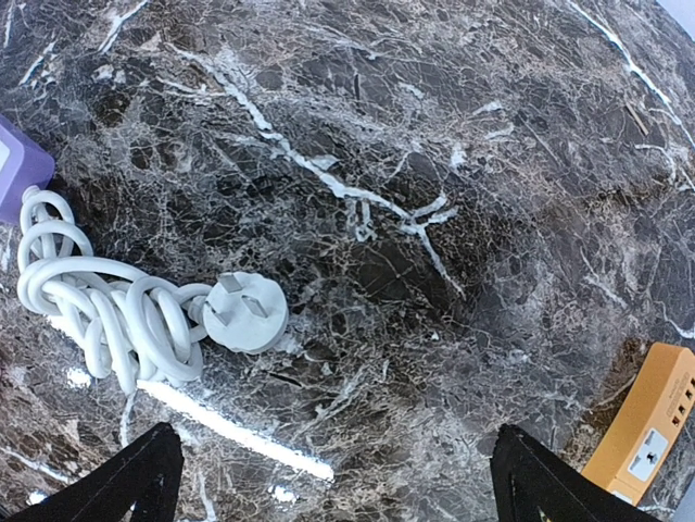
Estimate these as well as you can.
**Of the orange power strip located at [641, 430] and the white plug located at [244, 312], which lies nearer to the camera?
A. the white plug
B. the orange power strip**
A. the white plug

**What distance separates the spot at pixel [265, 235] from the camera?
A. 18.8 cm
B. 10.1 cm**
A. 18.8 cm

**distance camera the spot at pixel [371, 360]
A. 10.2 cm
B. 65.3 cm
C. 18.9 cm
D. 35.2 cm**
C. 18.9 cm

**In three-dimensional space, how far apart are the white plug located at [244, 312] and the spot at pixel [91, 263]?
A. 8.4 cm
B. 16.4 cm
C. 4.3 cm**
A. 8.4 cm

